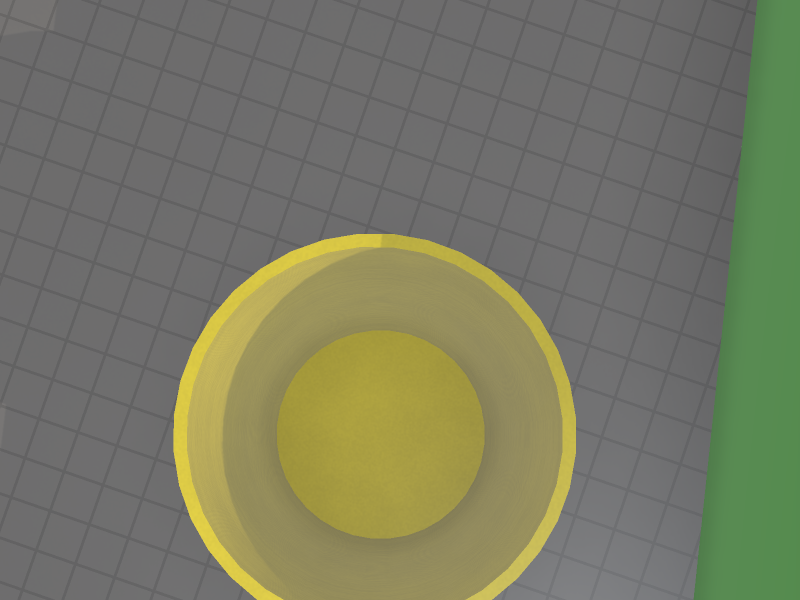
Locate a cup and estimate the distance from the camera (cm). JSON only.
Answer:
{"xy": [374, 426], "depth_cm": 59.0}

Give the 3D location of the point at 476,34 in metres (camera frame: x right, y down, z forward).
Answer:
(0.021, -0.074, 0.601)

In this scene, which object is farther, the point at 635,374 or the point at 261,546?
the point at 635,374

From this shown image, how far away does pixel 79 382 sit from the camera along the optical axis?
1.953 feet

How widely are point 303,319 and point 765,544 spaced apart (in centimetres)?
13.0

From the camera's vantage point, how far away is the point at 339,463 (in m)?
0.590

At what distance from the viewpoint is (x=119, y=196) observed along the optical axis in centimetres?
59.8

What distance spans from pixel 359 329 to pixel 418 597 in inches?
4.17

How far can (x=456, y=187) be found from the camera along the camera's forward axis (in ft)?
1.962

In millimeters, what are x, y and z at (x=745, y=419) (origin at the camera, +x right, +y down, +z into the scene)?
(85, 30, 536)

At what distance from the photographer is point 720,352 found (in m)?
0.594

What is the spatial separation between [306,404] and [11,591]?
9.5 cm

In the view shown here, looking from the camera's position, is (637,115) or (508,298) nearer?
(508,298)

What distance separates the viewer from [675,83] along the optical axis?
1.968 feet

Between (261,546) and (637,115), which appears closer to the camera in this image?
(261,546)

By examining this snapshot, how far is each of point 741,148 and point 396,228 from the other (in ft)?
0.321

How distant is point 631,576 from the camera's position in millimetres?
591

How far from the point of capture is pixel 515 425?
0.541 metres
